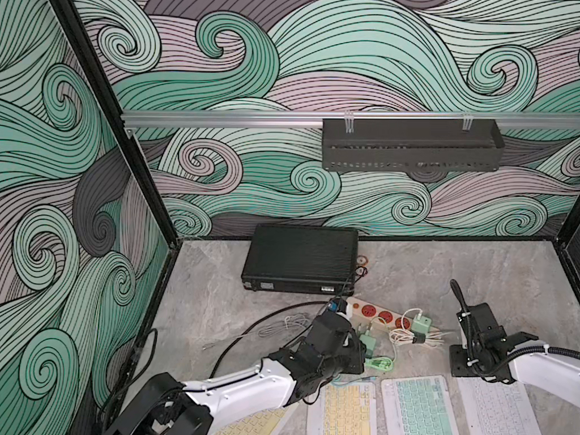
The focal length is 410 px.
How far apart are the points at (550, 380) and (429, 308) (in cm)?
50.8
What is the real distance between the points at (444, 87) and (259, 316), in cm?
70.5
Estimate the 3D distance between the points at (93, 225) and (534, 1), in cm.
102.6
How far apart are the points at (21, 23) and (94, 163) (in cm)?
27.5
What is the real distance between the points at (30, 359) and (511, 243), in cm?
119.1
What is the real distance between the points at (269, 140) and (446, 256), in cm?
58.5
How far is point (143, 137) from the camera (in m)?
1.025
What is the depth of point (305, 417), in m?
0.885
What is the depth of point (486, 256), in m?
1.196
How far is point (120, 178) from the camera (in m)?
1.019
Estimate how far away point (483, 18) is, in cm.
82.9
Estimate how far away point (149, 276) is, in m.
1.157
